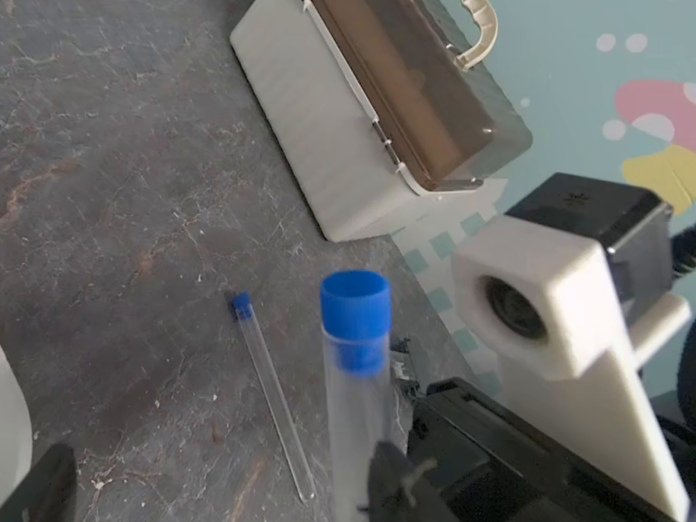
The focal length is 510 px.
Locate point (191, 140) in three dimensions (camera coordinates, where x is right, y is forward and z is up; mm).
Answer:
(-162, 502, 117)

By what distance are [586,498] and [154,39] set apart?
53.7 centimetres

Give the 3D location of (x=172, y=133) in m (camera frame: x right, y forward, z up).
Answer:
(-0.177, 0.482, 0.120)

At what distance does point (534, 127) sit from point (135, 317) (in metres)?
0.536

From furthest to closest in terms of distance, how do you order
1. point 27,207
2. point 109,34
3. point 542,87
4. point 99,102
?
point 542,87, point 109,34, point 99,102, point 27,207

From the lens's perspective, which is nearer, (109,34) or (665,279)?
(665,279)

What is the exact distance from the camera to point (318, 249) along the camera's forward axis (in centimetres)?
59.7

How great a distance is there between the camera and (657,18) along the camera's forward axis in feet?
2.019

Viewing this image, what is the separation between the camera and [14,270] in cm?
29.8

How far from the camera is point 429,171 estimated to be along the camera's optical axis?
0.545 m

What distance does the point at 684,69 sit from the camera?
2.030ft

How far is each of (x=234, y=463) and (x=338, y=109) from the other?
1.160 feet

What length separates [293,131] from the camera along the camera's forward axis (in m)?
0.608

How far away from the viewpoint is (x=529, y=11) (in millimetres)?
661

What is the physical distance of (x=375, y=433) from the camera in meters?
0.123

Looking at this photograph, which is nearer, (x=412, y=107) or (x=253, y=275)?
(x=253, y=275)

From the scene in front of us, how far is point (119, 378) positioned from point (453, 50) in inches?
17.86

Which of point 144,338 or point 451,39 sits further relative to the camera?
point 451,39

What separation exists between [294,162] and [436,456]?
46.5 centimetres

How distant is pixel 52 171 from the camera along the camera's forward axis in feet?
1.148

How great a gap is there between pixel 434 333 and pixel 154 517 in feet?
1.491

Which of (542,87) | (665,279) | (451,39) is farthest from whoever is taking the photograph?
(542,87)

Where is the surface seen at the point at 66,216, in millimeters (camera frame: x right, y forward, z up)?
(-210, 345, 29)
